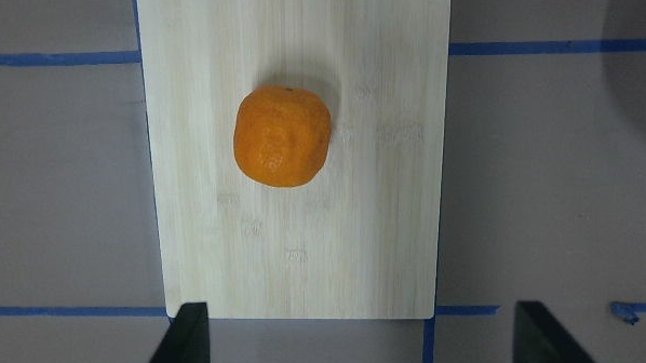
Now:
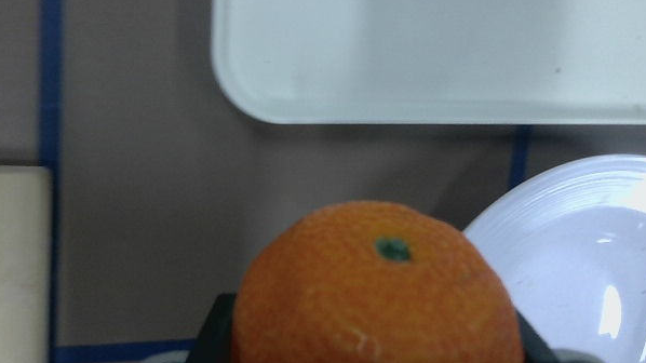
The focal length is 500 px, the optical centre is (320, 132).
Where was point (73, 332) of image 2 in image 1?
[494, 28]
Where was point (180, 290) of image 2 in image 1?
[558, 3]
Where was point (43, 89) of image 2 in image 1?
out of view
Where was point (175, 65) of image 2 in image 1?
out of view
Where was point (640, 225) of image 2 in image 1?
out of view
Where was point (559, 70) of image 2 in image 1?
out of view
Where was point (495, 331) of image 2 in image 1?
on the gripper
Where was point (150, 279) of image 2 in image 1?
out of view
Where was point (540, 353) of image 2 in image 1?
on the gripper
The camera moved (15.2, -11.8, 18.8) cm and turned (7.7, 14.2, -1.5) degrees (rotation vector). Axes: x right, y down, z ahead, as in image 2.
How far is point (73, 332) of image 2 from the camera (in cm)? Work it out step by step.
Match in image 1: (494, 28)
Lens distortion: small
With the camera's turn undone = (494, 28) rotated by (-7.7, -14.2, 1.5) degrees = (363, 103)
Shift in x = 363 - 73 = 290 px
Pixels from centre = 363 - 320 = 43 px
Depth = (focal length · move right - pixels from centre · move ahead) / shift = (500 · 15.2 - 43 · 18.8) / 290 = (7600 - 808.4) / 290 = 6791.6 / 290 = 23.4 cm
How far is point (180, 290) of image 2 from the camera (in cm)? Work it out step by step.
Match in image 1: (558, 3)
Lens distortion: small
With the camera's turn undone = (558, 3) rotated by (-7.7, -14.2, 1.5) degrees = (418, 84)
Shift in x = 418 - 180 = 238 px
Pixels from centre = 418 - 320 = 98 px
Depth = (focal length · move right - pixels from centre · move ahead) / shift = (500 · 15.2 - 98 · 18.8) / 238 = (7600 - 1842.4) / 238 = 5757.6 / 238 = 24.2 cm
